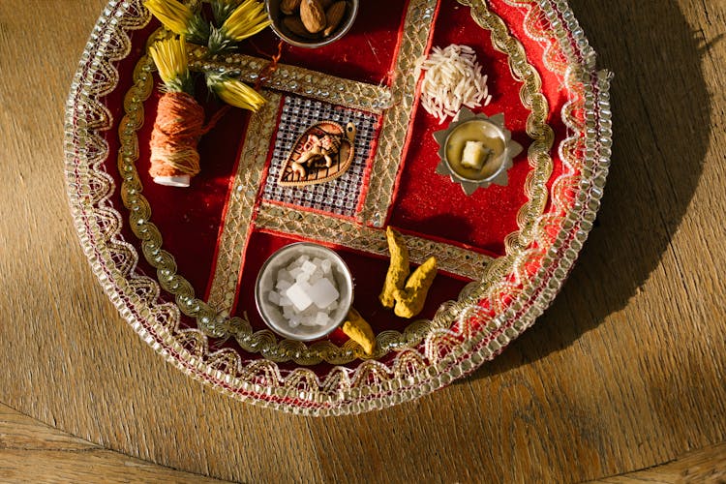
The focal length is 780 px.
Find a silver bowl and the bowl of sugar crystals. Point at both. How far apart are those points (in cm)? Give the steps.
Silver bowl: pixel (275, 310), depth ≈ 44.5 cm
Bowl of sugar crystals: pixel (304, 291), depth ≈ 43.4 cm
Offset in the image plane ≈ 2.1 cm
Depth offset = 44.5 - 43.4 = 1.1 cm
Straight-line distance = √(offset in the image plane² + depth offset²) = √(2.1² + 1.1²) = 2.4 cm
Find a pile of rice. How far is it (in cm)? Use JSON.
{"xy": [451, 81], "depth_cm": 45.2}
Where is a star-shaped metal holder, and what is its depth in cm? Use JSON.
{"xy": [488, 144], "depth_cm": 44.9}
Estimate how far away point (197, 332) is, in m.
0.450
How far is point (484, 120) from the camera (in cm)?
44.7
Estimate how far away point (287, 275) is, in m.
0.448
